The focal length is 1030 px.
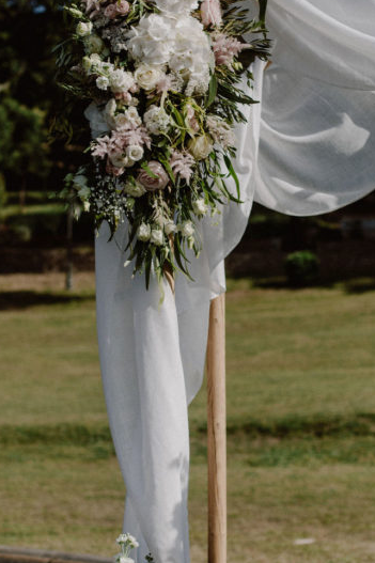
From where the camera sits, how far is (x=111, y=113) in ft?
9.82

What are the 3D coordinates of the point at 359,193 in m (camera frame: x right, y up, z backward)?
(0.63, 0.32, -3.75)

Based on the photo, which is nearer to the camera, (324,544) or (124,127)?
(124,127)

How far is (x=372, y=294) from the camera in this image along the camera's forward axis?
19139 mm

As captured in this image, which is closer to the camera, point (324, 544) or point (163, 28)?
point (163, 28)

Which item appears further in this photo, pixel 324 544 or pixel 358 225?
pixel 358 225

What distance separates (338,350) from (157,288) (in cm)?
1151

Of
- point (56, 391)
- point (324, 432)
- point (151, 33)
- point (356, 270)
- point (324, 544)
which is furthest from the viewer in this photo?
point (356, 270)

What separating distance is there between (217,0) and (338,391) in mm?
8625

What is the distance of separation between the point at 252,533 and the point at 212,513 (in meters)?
3.17

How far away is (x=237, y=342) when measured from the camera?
15.7 metres

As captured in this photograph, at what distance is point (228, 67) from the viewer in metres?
3.24

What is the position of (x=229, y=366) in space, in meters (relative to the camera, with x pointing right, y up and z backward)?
(0.56, -1.15, -13.83)

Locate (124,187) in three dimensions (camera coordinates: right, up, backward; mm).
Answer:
(-186, 278, -3048)

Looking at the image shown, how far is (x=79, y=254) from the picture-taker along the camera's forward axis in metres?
24.0

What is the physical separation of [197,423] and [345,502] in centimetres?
329

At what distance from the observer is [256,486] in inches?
305

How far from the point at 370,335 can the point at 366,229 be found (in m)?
8.57

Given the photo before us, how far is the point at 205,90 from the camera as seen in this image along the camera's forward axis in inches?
123

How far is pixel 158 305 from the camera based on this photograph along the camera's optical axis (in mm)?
3175

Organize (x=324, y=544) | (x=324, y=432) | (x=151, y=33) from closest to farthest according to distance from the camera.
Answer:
(x=151, y=33) < (x=324, y=544) < (x=324, y=432)

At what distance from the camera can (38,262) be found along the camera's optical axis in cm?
2361

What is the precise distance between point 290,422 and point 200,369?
675 centimetres
